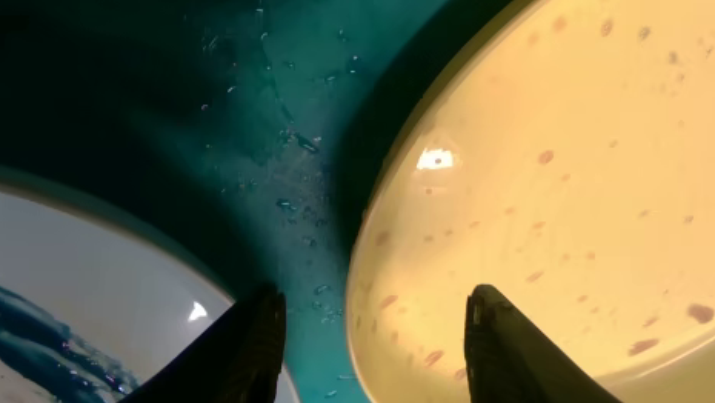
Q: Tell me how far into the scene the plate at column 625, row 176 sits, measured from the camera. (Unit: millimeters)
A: Somewhere near 135 mm.
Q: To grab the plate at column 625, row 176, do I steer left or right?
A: For the plate at column 625, row 176, it's right.
